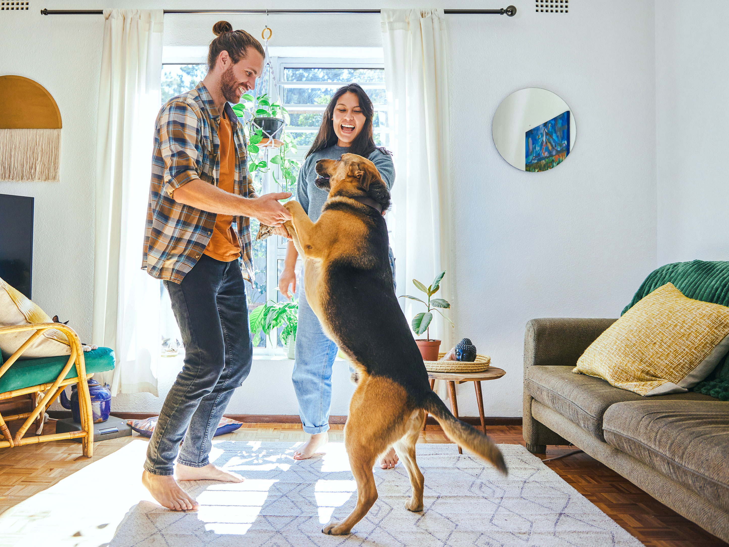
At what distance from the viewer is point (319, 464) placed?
95.4 inches

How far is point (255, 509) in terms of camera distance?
6.18 ft

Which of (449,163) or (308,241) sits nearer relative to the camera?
(308,241)

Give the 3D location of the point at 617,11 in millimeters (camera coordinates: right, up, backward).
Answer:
(1675, 1747, -3599)

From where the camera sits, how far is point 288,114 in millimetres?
3679

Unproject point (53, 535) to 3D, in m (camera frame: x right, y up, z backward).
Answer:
(-1.00, -0.84, -1.64)

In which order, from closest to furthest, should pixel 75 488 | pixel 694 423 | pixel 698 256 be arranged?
pixel 694 423 < pixel 75 488 < pixel 698 256

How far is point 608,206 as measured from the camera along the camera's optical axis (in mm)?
3580

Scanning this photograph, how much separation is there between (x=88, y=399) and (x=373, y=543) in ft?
5.71

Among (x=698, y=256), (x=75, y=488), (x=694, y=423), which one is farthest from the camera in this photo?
(x=698, y=256)

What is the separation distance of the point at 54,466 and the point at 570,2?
13.4 ft

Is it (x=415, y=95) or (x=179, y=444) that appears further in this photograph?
(x=415, y=95)

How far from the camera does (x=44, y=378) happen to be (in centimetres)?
245

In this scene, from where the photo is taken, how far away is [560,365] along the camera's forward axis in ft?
8.92

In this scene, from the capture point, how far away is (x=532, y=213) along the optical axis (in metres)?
3.55

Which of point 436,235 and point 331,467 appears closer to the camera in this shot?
point 331,467

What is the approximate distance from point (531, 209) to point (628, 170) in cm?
69

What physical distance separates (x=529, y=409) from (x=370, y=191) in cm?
156

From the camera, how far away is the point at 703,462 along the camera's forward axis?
4.70ft

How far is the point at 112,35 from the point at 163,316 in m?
1.86

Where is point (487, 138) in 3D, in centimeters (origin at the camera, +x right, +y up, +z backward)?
(81, 90, -355)

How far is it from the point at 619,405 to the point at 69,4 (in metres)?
3.97

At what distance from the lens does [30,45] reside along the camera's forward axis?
3426 millimetres
